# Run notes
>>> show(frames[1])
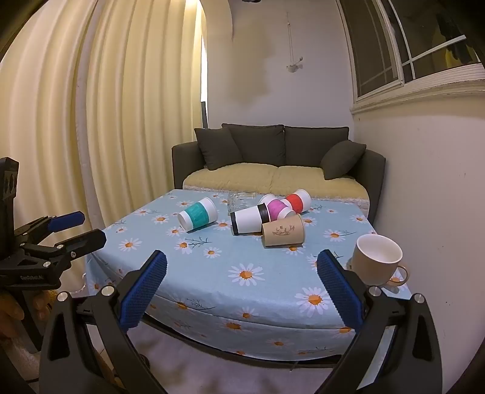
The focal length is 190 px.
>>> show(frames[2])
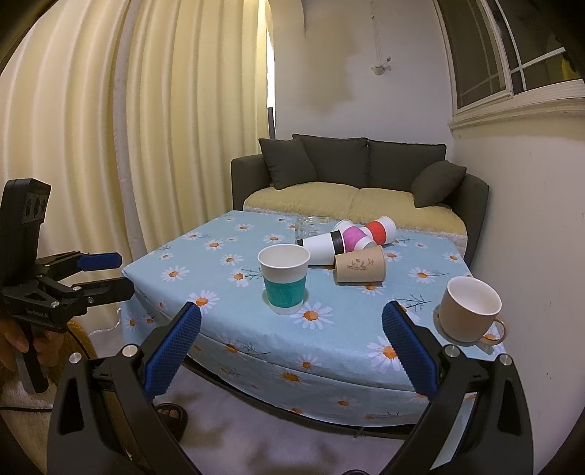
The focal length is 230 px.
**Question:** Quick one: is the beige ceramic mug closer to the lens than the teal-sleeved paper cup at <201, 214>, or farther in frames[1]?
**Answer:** closer

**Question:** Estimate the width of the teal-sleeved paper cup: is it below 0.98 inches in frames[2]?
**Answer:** no

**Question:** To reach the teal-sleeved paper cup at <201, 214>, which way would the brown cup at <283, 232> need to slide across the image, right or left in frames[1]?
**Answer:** left

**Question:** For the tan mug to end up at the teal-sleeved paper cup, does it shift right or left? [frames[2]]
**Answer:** left

